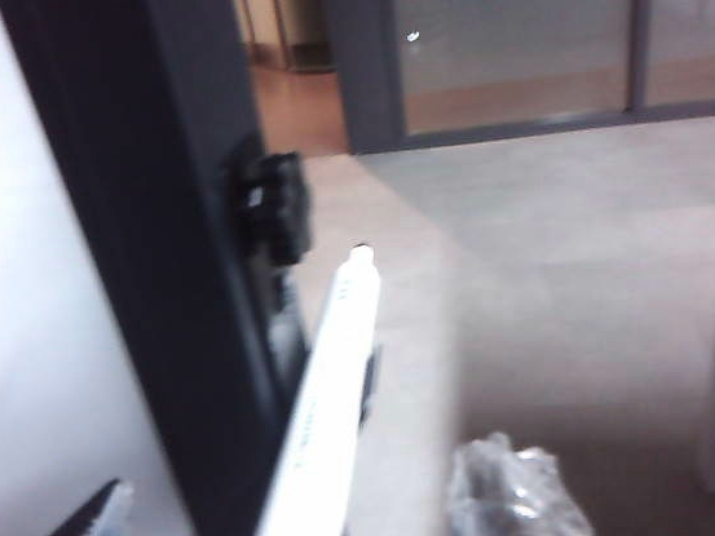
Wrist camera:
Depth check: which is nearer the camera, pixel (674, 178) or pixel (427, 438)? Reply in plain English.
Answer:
pixel (427, 438)
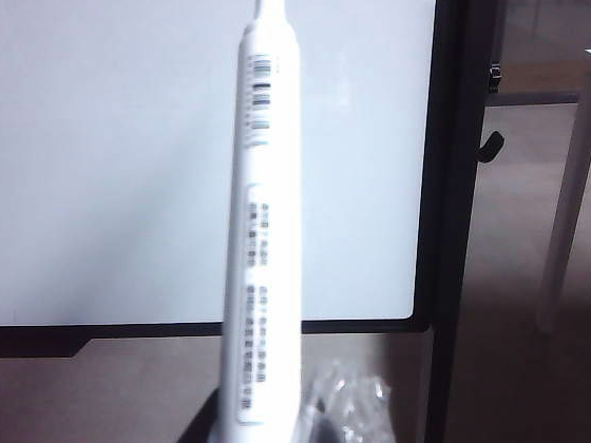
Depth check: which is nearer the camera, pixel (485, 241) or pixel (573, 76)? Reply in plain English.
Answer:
pixel (485, 241)
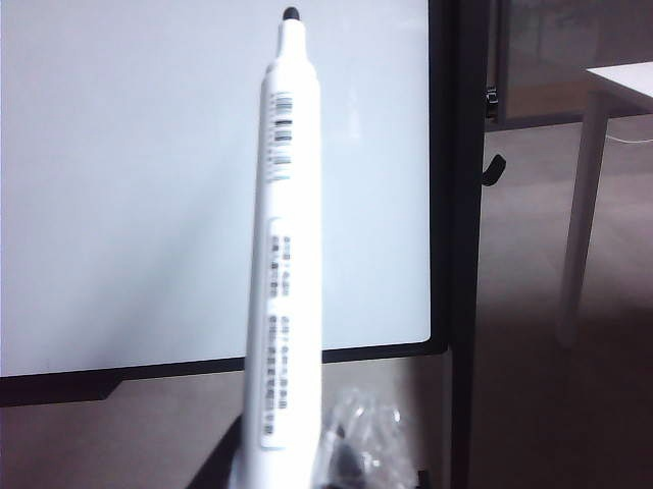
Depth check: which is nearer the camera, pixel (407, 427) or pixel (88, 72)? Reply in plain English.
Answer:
pixel (88, 72)
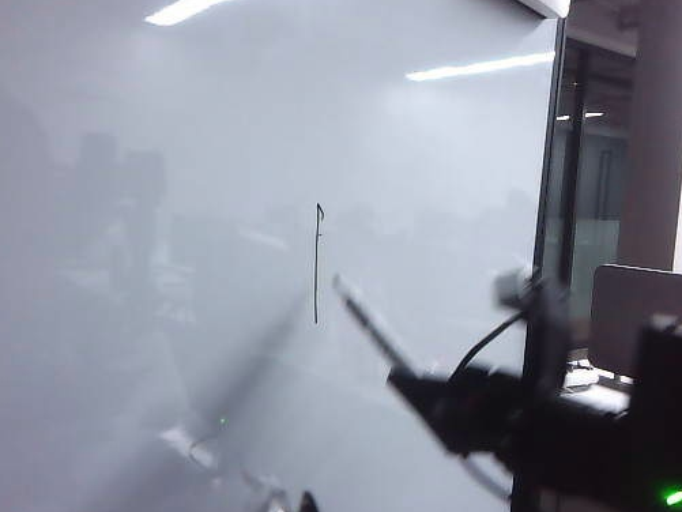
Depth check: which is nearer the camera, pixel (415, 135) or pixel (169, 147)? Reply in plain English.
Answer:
pixel (169, 147)
